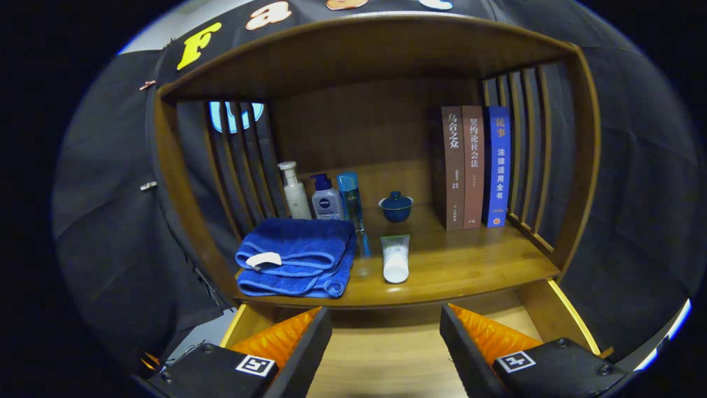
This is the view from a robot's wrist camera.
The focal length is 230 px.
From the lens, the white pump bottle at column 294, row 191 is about 0.470 m away.
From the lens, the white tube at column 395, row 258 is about 0.323 m away.
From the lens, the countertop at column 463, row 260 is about 0.316 m away.
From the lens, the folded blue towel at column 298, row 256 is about 0.317 m away.
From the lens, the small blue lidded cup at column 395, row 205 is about 0.462 m away.
